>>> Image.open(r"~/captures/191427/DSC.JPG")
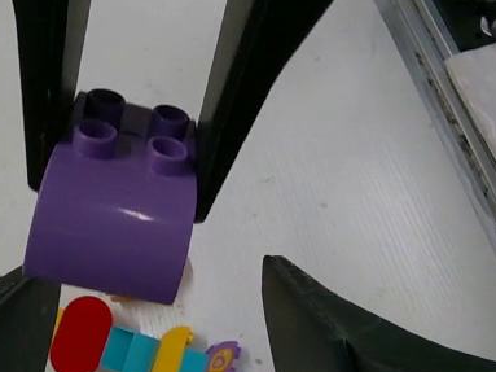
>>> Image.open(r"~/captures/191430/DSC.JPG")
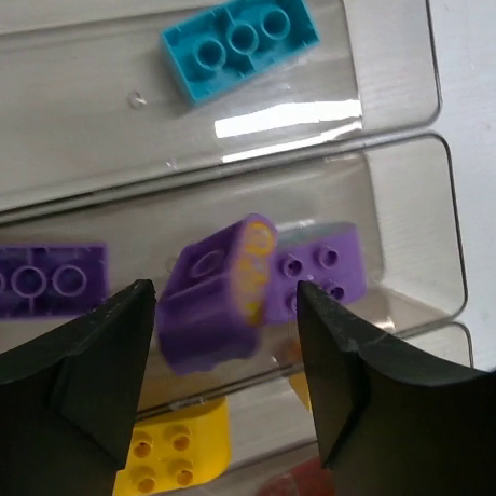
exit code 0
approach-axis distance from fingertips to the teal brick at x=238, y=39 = 0.101 m
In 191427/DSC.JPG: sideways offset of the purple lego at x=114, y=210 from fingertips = left 0.007 m
